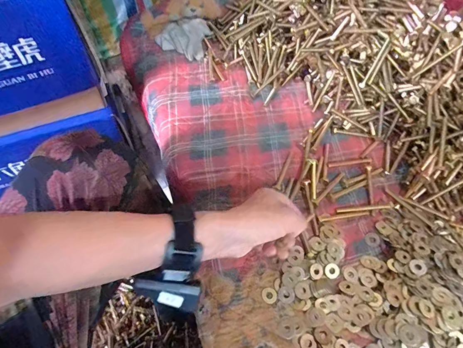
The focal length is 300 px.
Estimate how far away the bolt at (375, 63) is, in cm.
52.0
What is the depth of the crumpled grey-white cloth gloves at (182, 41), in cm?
62.9
